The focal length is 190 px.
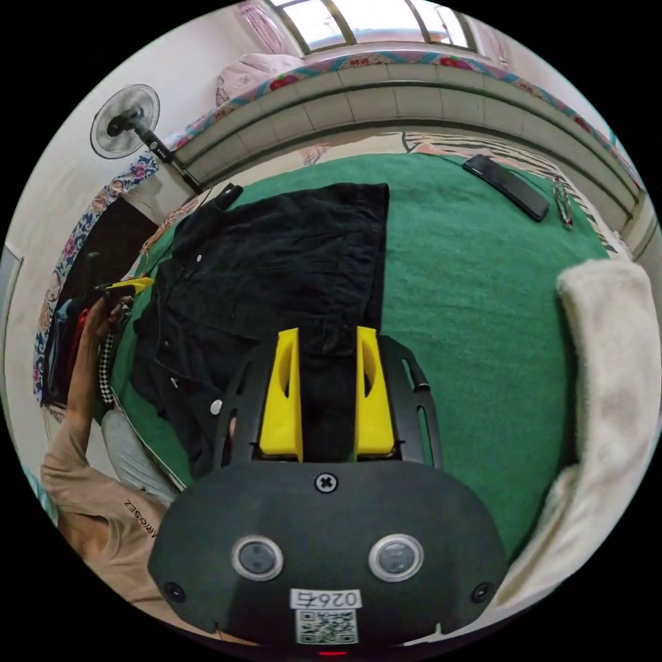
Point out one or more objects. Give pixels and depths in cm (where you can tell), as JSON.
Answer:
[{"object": "bed cover", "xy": [483, 289], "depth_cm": 19.2}, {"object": "jacket", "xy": [276, 262], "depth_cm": 28.8}, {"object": "white fluffy cloth", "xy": [614, 358]}]

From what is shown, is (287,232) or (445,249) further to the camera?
(287,232)

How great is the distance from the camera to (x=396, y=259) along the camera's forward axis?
0.237 m

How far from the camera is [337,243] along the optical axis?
0.842ft

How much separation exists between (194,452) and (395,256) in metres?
0.415

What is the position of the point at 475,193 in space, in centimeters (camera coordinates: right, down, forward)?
(25.3, -25.1, 23.0)

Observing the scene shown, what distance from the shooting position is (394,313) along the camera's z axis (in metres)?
0.218

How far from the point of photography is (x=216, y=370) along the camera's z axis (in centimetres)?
26.7

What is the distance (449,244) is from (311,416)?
0.920ft

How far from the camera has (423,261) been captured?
22.5cm

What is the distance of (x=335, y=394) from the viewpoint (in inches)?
7.68

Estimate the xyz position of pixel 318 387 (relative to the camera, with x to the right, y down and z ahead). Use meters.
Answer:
(-0.015, 0.056, 0.203)

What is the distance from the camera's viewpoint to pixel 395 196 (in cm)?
27.3

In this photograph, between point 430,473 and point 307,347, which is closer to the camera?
point 430,473

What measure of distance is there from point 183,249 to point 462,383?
0.640m

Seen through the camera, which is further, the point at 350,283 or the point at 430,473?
the point at 350,283

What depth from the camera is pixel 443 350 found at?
7.49 inches

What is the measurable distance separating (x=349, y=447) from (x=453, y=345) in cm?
15.3
